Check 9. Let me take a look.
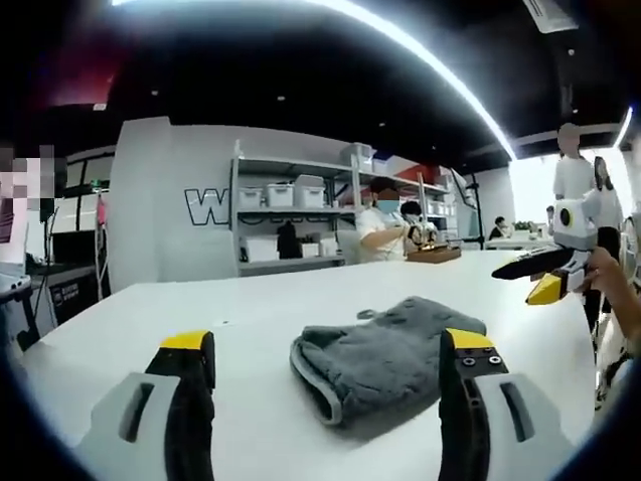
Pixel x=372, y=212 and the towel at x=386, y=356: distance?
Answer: Roughly 4.7 feet in a straight line.
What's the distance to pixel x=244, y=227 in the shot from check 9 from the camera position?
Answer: 8.6 feet or so.
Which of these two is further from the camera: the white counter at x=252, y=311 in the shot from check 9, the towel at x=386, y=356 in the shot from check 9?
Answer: I'd go with the white counter.
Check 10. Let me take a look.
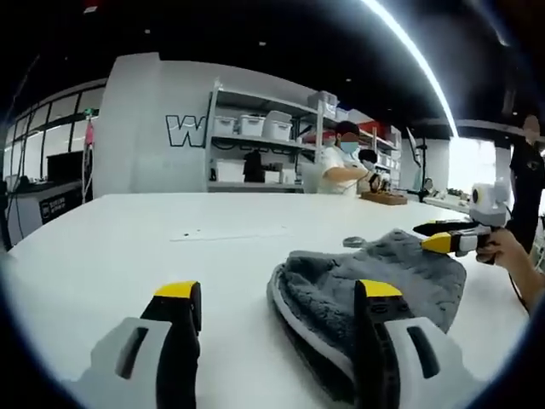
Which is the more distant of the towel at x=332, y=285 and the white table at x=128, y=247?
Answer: It's the white table.
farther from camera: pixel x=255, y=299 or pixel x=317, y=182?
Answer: Pixel x=317, y=182, it's more distant.
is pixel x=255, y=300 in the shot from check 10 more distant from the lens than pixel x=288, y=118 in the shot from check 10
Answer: No
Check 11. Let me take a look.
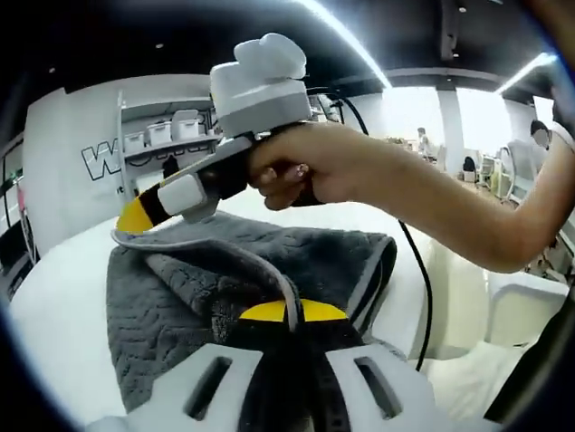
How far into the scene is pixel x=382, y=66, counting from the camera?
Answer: Roughly 10.3 feet from the viewpoint.
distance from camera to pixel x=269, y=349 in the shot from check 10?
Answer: Roughly 0.4 feet from the viewpoint.
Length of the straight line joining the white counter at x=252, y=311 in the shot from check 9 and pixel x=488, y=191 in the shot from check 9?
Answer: Estimated: 19.4 feet.
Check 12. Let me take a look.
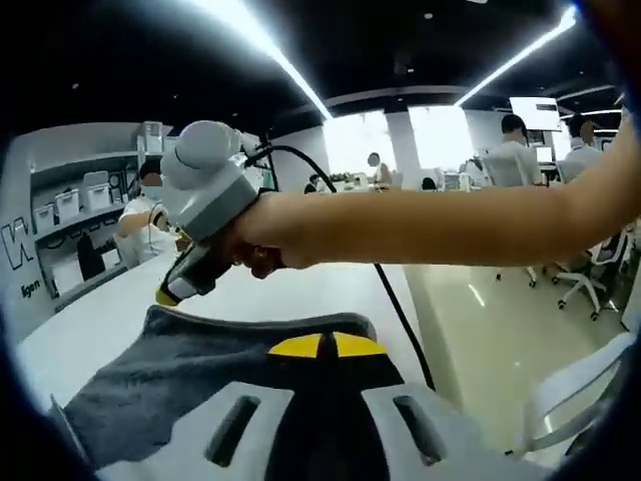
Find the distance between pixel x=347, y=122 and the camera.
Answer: Roughly 16.0 feet.
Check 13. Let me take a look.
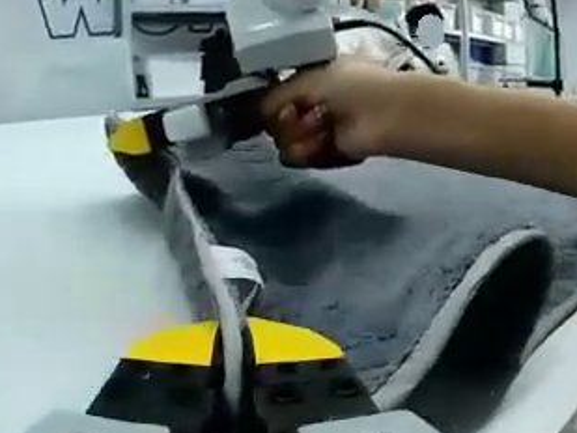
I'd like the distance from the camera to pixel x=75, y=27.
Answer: Maybe 7.3 feet.
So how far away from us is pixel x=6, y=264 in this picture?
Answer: 0.7 feet.
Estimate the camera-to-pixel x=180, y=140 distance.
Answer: Roughly 0.8 feet from the viewpoint.
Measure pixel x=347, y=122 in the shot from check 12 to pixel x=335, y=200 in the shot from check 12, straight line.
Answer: ~18.5 feet
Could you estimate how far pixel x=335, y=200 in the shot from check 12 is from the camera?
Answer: The camera is 0.4 feet from pixel x=335, y=200 in the shot from check 12.
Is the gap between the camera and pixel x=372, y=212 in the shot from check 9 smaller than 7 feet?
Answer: Yes
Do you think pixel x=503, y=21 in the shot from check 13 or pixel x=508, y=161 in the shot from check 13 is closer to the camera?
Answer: The closer one is pixel x=508, y=161 in the shot from check 13.
